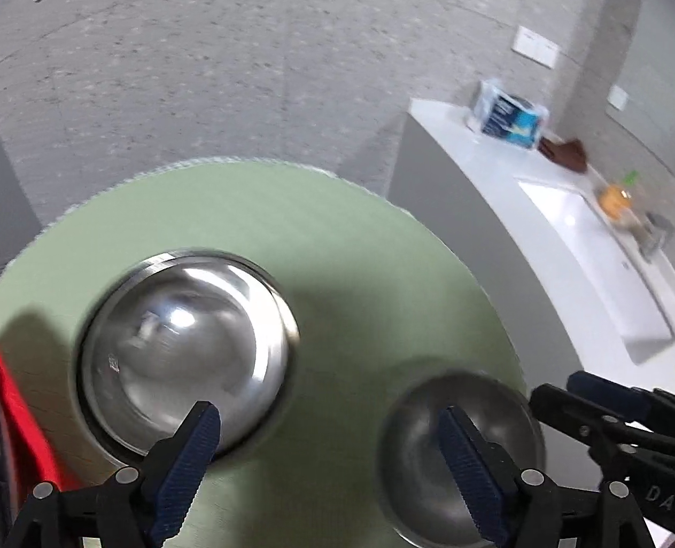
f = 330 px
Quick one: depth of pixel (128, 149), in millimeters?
It's roughly 520 mm from the lens.

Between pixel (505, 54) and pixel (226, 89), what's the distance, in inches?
21 in or so.

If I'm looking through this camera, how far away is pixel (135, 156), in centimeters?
Somewhere near 54 cm.

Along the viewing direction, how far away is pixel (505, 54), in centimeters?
The depth is 50 cm.

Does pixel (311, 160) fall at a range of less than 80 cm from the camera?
Yes.

